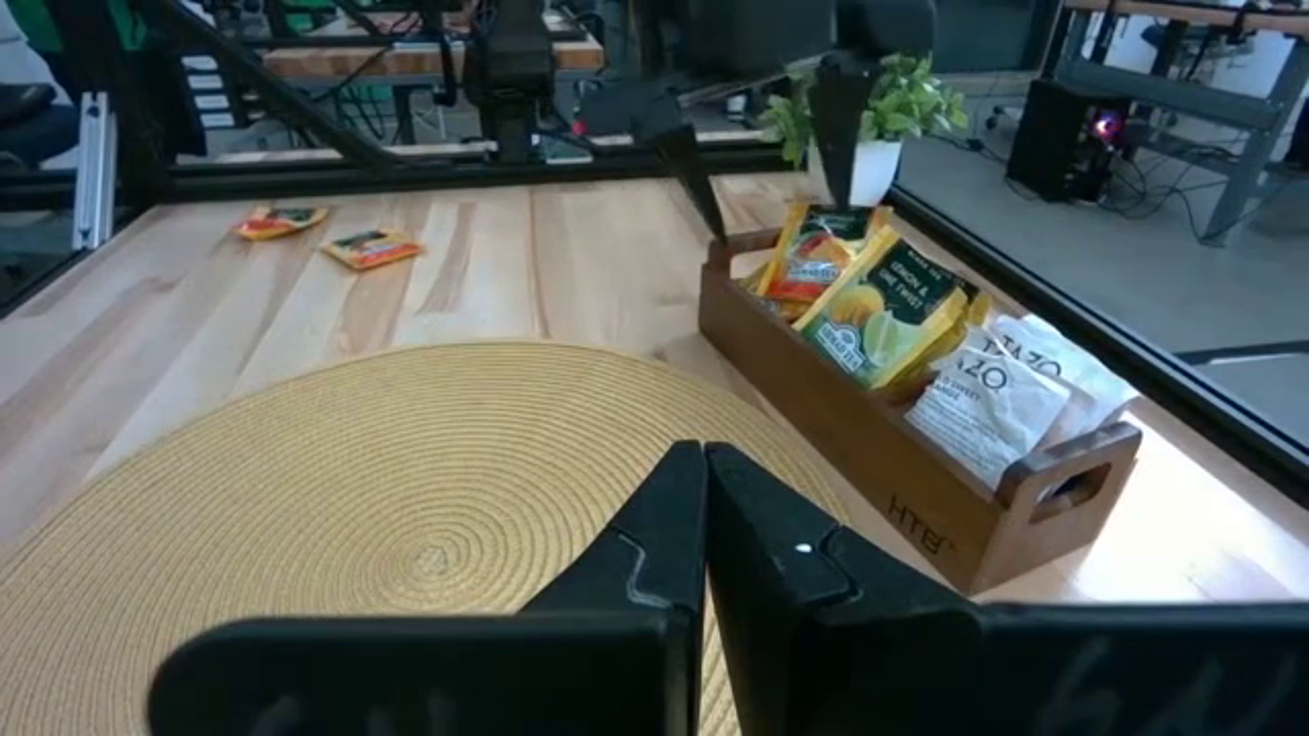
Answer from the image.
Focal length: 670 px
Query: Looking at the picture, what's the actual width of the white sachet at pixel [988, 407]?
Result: 5.3 centimetres
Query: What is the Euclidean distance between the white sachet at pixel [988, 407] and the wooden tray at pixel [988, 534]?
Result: 5.3 centimetres
